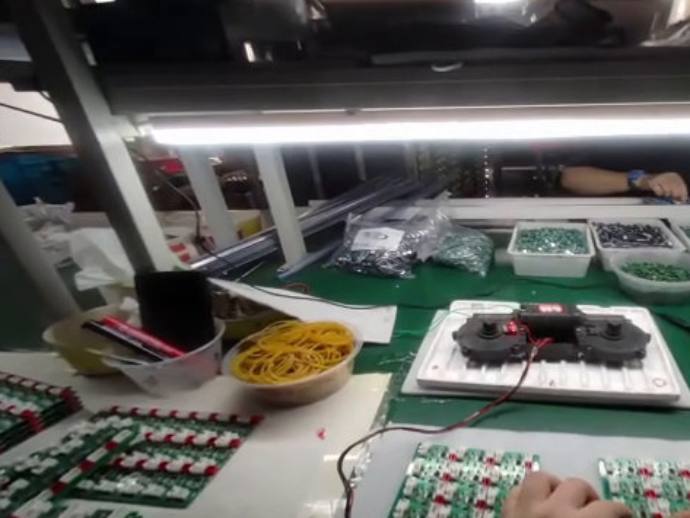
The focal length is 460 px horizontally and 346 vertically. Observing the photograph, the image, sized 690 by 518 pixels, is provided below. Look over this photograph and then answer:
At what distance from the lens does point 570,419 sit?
430mm

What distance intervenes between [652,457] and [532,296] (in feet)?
1.204

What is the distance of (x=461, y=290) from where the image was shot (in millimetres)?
750

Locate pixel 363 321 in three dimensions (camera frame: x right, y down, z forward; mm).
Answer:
(29, 118, 686)

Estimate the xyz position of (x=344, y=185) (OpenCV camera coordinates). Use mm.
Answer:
(1, -311, 1519)

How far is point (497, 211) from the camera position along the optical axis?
107.9 cm

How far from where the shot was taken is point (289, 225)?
92.4cm

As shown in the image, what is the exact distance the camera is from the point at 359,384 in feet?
1.820

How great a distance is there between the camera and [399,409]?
1.646 feet

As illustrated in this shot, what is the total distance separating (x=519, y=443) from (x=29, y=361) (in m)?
0.645

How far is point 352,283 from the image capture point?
2.742 ft

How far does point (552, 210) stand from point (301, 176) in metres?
0.863

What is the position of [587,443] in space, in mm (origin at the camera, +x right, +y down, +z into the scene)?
(214, 224, 388)

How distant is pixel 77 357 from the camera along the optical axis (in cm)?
65.9

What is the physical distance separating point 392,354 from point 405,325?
0.076 metres

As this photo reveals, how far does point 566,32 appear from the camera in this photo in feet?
1.239
